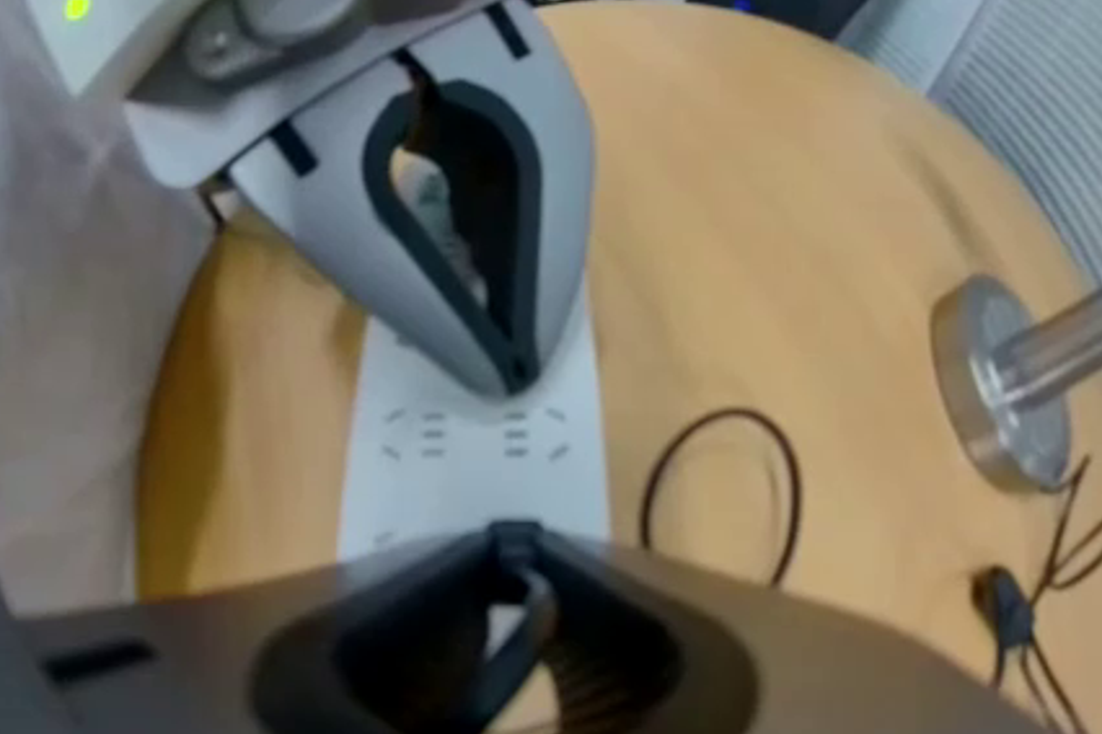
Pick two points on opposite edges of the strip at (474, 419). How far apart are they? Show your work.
True span ≈ 9.1 cm
Edges: (353, 429), (598, 410)
Span in the image = sqrt((598 - 353)^2 + (429 - 410)^2) = 246 px
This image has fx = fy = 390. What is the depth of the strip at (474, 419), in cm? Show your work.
Depth = focal length * true span / span in the image = 390 * 9.1 / 246 = 14.4 cm
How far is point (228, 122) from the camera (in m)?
0.08
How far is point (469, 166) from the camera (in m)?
0.13
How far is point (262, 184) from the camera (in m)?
0.10
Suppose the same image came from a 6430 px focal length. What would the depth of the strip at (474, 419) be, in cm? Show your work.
Depth = focal length * true span / span in the image = 6430 * 9.1 / 246 = 237.9 cm
